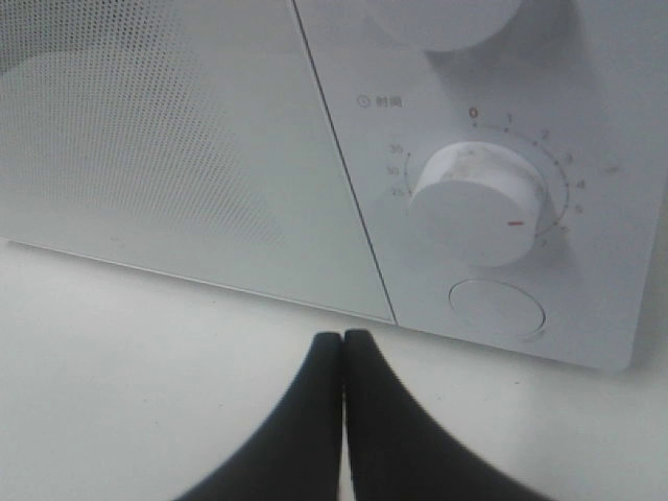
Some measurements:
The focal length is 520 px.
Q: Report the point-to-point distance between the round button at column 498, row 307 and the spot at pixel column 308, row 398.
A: 133 millimeters
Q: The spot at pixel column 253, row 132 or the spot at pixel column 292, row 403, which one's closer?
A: The spot at pixel column 292, row 403
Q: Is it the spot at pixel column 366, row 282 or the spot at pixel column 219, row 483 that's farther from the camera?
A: The spot at pixel column 366, row 282
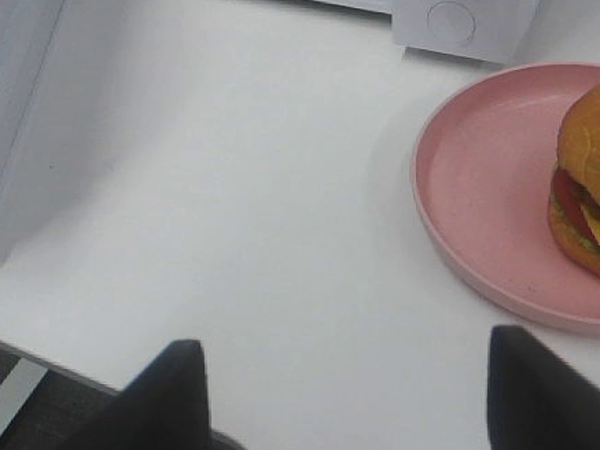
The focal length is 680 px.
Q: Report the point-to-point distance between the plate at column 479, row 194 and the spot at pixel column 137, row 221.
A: 226 millimeters
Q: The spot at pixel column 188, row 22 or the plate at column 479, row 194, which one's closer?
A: The plate at column 479, row 194
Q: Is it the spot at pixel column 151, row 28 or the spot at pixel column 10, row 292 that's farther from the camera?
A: The spot at pixel column 151, row 28
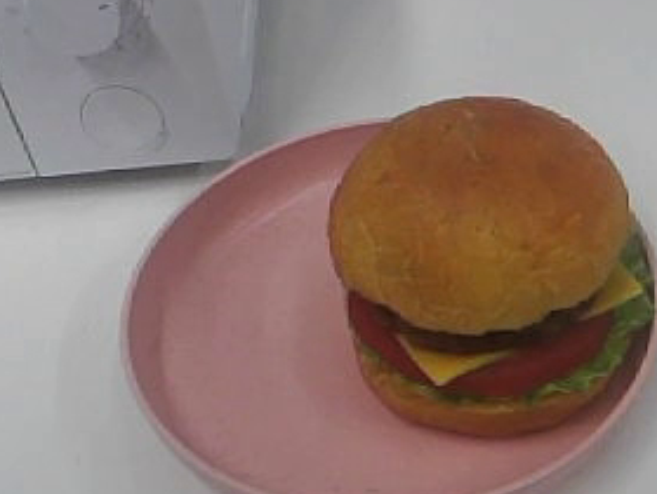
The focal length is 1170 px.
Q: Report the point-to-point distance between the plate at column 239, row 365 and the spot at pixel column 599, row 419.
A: 141 millimeters
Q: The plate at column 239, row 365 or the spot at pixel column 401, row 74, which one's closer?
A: The plate at column 239, row 365
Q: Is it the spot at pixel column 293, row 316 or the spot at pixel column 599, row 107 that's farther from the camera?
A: The spot at pixel column 599, row 107
